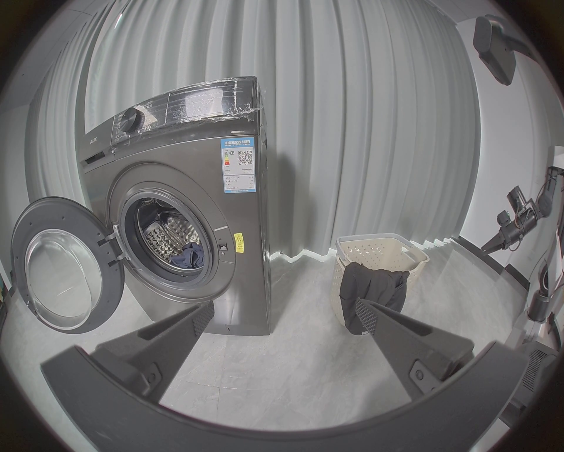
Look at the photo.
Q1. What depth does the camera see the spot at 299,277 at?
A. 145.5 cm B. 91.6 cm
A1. B. 91.6 cm

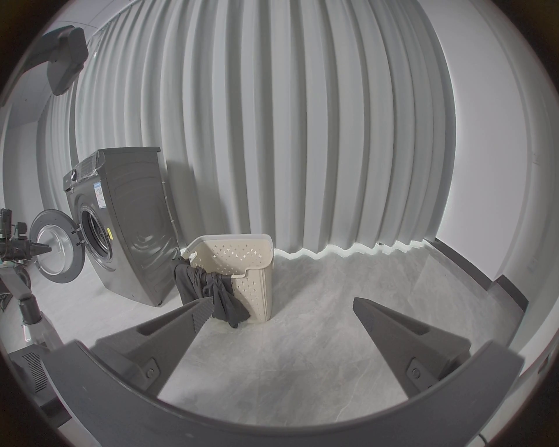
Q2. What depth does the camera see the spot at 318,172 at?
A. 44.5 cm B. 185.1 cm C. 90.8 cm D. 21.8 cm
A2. C. 90.8 cm

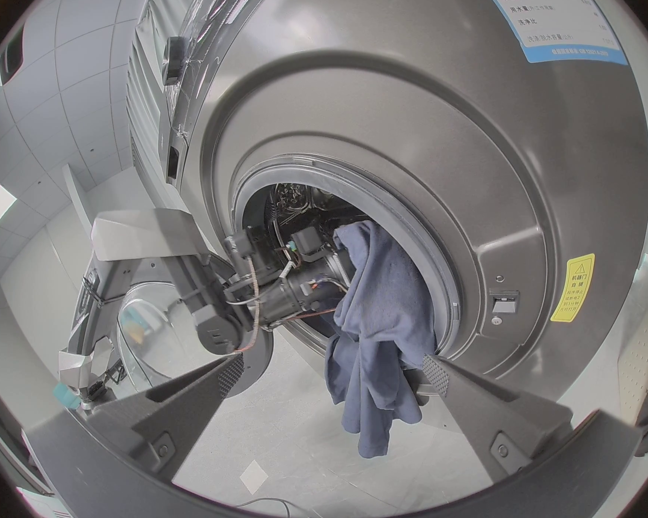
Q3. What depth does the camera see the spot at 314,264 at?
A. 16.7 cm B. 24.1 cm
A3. B. 24.1 cm

